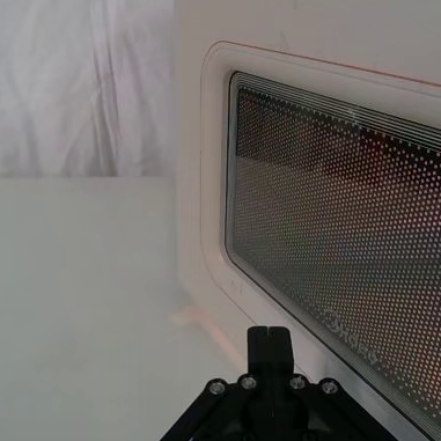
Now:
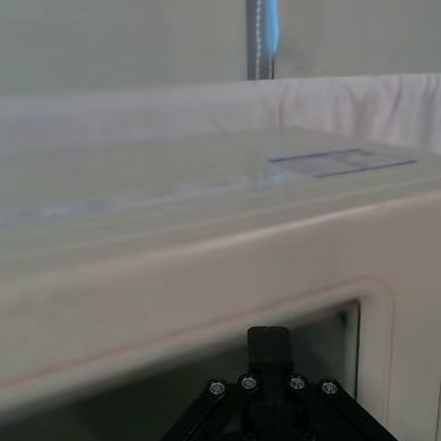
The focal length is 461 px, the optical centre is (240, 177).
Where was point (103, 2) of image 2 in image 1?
out of view
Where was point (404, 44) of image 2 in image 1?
out of view
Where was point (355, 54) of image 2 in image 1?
out of view
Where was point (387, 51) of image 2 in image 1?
out of view
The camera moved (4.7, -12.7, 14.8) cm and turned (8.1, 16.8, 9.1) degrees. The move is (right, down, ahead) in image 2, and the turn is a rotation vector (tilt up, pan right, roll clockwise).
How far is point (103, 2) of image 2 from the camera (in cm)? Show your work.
Match in image 1: out of view, so can't triangulate
Estimated depth ≈ 72.5 cm
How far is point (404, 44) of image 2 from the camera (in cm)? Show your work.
Match in image 1: out of view, so can't triangulate
Estimated depth ≈ 97.8 cm
